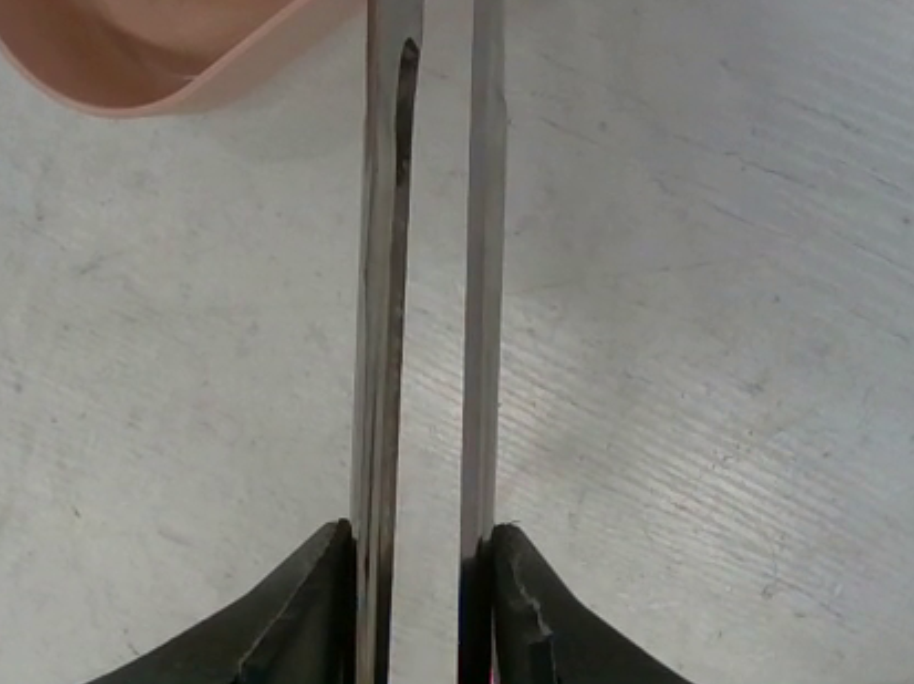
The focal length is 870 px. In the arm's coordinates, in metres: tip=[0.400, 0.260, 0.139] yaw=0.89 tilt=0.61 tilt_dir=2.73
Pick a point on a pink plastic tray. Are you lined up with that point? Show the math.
Pink plastic tray: at (120, 47)
Going straight down, the gripper lands at: (511, 385)
Gap right in the image ~ -0.108 m
Gap up in the image ~ 0.094 m
Image right, in the arm's axes = (cos(yaw), sin(yaw)) = (cos(0.89), sin(0.89)) = (0.629, 0.777)
Image up, in the arm's axes = (-sin(yaw), cos(yaw)) = (-0.777, 0.629)
Move = gap right * image right + gap up * image up = -0.108 * (0.629, 0.777) + 0.094 * (-0.777, 0.629) = (-0.141, -0.025) m
Target = tip + move = (0.400, 0.260) + (-0.141, -0.025) = (0.259, 0.235) m
Length of the move = sqrt((-0.141)**2 + (-0.025)**2) = 0.143 m
Lined up (within 0.02 m)? 0.143 >= 0.02, so no
